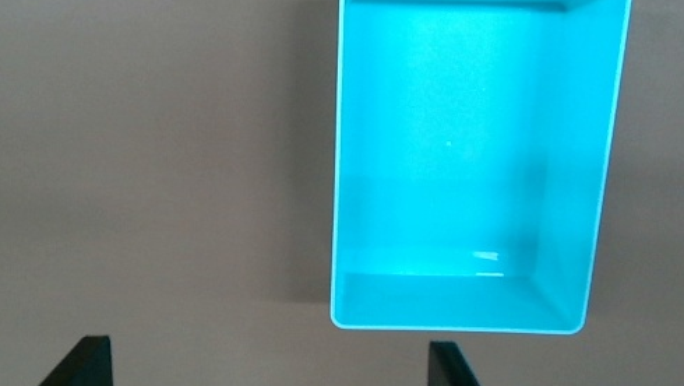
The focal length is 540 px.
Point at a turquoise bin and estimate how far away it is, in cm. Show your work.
Position in the image: (479, 86)
Edge pixels: (336, 151), (607, 159)
Apparent size = sqrt((607 - 336)^2 + (159 - 151)^2) = 271 px
True size: about 25.6 cm
Depth = focal length * true size / apparent size = 540 * 25.6 / 271 = 51.0 cm
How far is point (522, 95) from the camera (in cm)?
55.9
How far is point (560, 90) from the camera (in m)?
0.548
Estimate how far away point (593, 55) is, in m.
0.490
